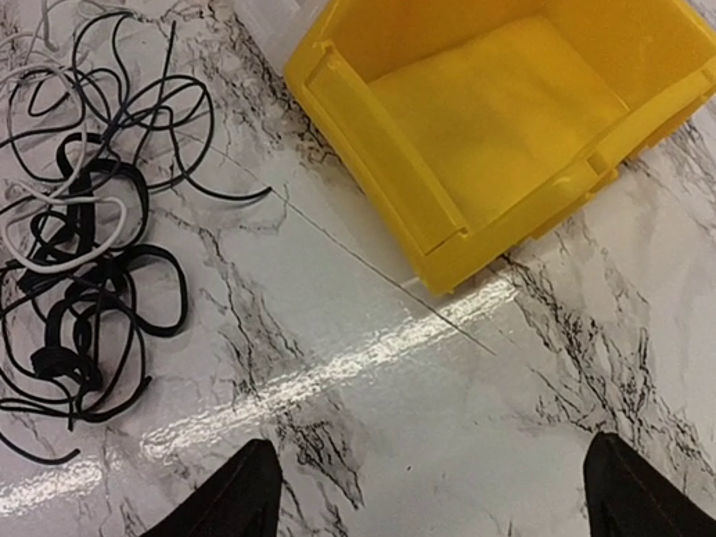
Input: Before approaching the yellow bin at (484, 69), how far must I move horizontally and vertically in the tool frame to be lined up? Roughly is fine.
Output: The alignment correction needed for the yellow bin at (484, 69) in the gripper's frame is 3 cm right and 5 cm up.
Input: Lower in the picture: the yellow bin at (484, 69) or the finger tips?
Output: The finger tips are lower in the picture.
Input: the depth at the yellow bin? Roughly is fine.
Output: The yellow bin appears at a camera distance of 25 cm.
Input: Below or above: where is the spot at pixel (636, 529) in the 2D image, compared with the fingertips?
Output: In the 2D image, the spot at pixel (636, 529) is below the fingertips.
